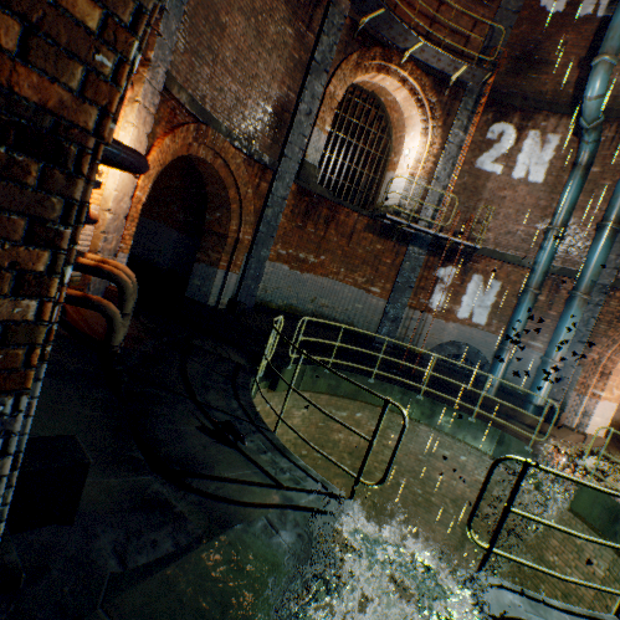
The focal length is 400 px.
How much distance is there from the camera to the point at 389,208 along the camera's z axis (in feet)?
46.7

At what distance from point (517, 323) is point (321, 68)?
387 inches

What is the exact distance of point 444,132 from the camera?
1390 centimetres

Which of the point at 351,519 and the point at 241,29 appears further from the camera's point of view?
the point at 241,29

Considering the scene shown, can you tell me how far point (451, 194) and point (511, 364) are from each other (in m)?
5.95

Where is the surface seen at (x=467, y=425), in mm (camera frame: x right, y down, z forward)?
(4216, 3105, 10719)

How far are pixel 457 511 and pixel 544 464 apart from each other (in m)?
2.65

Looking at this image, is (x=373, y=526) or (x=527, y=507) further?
(x=373, y=526)

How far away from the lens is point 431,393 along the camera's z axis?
1192 cm

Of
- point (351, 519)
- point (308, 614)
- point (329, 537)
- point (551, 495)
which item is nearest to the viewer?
point (308, 614)

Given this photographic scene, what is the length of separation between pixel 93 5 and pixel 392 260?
13.6m

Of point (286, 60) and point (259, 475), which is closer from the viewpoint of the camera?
point (259, 475)

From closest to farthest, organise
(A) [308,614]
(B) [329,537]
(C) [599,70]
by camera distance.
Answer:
(A) [308,614]
(B) [329,537]
(C) [599,70]

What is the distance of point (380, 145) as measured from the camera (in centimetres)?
1640

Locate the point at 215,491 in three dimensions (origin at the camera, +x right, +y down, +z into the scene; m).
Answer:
(-0.90, 1.74, 3.74)

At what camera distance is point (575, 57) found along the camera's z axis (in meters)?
13.1

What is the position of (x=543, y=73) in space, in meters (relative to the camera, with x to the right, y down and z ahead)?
(7.63, -7.72, 13.43)

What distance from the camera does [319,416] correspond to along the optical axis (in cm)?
1124

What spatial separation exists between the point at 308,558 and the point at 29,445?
7.87ft

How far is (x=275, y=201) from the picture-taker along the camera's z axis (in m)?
11.9

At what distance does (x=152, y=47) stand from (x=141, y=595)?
7.58m

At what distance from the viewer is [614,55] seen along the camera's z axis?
1077cm

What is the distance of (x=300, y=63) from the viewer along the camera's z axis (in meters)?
11.3
